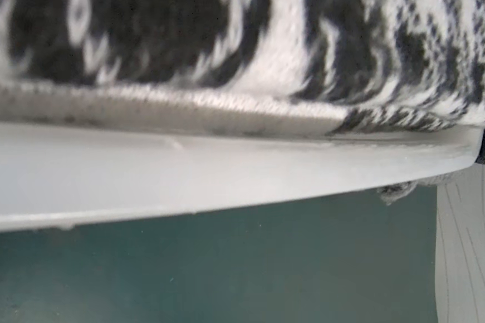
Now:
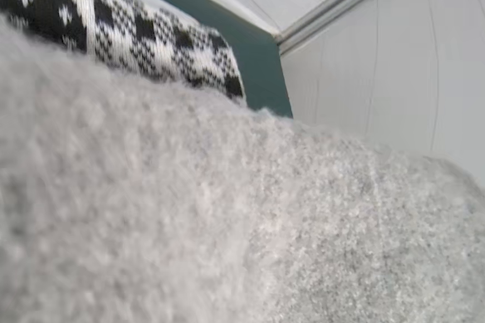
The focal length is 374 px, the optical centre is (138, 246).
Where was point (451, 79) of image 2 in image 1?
out of view
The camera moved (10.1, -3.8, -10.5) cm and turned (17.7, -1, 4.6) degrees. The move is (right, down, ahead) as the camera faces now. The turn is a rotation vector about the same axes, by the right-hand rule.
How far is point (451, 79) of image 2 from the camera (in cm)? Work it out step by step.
In image 1: out of view, so can't triangulate
Estimated depth ≈ 55.4 cm
